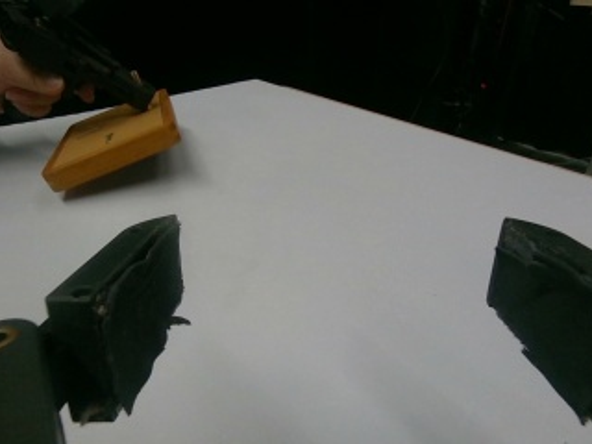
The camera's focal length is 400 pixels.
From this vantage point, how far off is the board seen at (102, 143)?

around 371 millimeters

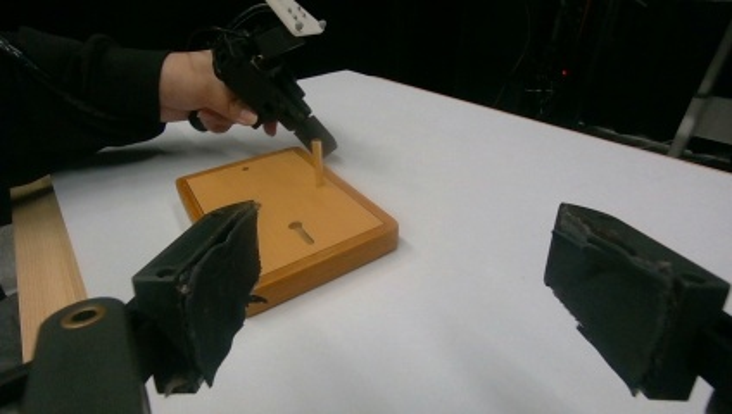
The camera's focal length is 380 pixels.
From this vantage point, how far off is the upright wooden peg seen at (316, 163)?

around 326 millimeters

